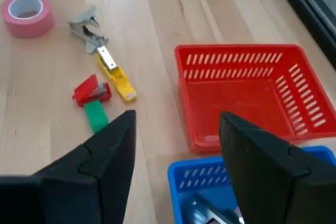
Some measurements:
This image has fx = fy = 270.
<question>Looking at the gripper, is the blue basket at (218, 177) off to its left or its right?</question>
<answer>right</answer>
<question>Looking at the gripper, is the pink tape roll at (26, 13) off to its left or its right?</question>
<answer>left</answer>
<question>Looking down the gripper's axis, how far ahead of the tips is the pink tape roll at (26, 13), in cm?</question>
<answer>26.7</answer>
